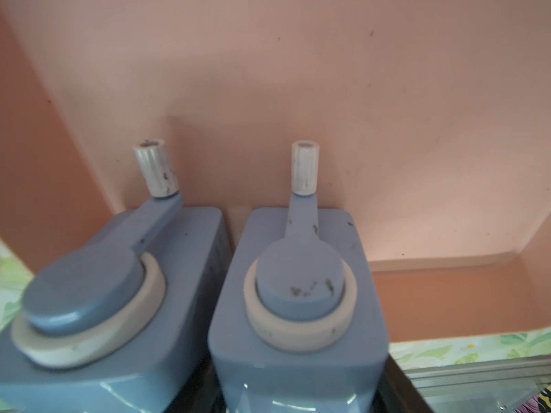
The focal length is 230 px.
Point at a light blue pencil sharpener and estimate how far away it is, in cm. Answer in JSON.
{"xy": [101, 346], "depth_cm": 6.2}
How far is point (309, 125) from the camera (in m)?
0.101
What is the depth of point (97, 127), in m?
0.096
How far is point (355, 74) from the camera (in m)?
0.092
